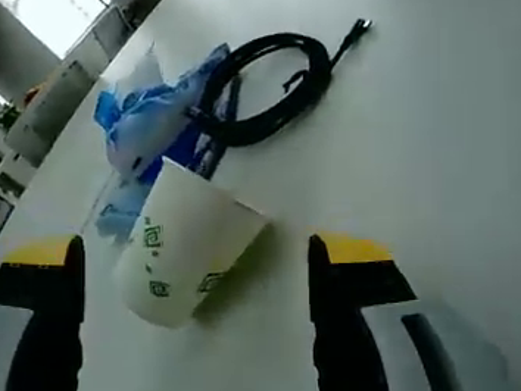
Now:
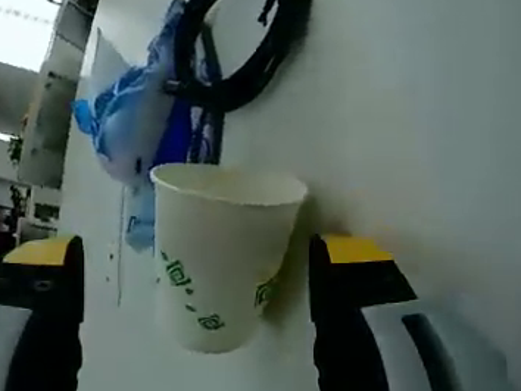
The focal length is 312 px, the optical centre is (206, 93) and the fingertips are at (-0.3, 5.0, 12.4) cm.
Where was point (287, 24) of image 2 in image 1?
[302, 97]
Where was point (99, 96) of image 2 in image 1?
[131, 93]
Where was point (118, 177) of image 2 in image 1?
[116, 165]
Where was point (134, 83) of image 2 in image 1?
[164, 95]
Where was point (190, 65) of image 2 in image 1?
[214, 102]
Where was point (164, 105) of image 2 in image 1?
[180, 123]
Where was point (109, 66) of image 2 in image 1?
[147, 74]
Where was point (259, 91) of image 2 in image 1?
[263, 139]
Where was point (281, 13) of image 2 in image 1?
[302, 87]
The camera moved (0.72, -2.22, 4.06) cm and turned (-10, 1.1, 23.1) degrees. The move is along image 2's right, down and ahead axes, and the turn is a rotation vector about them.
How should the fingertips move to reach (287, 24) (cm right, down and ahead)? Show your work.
In image 1: (302, 97)
Lens distortion: too large to triangulate
Depth ≈ 17.1 cm
Right of the camera ≈ 4.6 cm
Down from the camera ≈ -4.0 cm
Offset = (right, down, depth) − fingertips = (4.6, -4.0, 17.1) − (-0.3, 5.0, 12.4) = (4.9, -9.0, 4.7) cm
If I closed now, would that point be between the fingertips? no
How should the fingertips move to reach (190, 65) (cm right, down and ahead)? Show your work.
In image 1: (214, 102)
Lens distortion: small
Corrected for the turn = (214, 102) rotated by (10, -1.1, -23.1) degrees = (200, 46)
Shift in y = 46 − 65 = -19 px
Pixels from centre = 46 − 93 = -47 px
Depth = (focal length × move down − pixels from centre × move ahead) / shift = (312 × (-2.22) − (-47) × 4.06) / (-19) = (-692.64 − (-190.82)) / (-19) = -501.82 / (-19) = 26.4 cm
Right of the camera = (x − centre x) × depth / focal length = (190 − 206) × 26.4 / 312 = -1.4 cm
Down from the camera = (y − centre y) × depth / focal length = (65 − 93) × 26.4 / 312 = -2.4 cm
Offset = (right, down, depth) − fingertips = (-1.4, -2.4, 26.4) − (-0.3, 5.0, 12.4) = (-1.1, -7.4, 14.0) cm
If I closed now, would that point be between the fingertips? no
